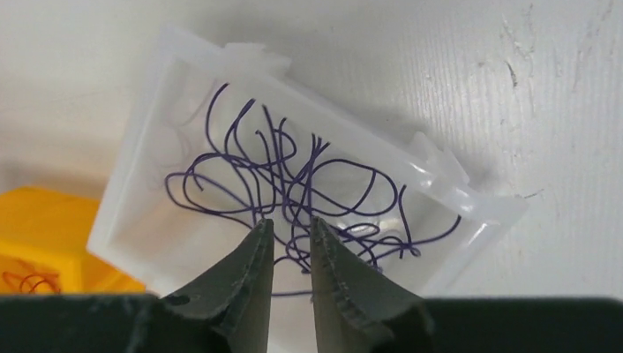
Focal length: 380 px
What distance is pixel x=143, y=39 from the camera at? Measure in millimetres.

225mm.

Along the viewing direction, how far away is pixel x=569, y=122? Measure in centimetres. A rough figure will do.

Somewhere near 21cm.

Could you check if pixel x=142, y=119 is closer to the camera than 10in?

Yes.

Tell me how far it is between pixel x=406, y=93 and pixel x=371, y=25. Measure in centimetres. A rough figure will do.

It's about 4cm.

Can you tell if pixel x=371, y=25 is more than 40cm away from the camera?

No.

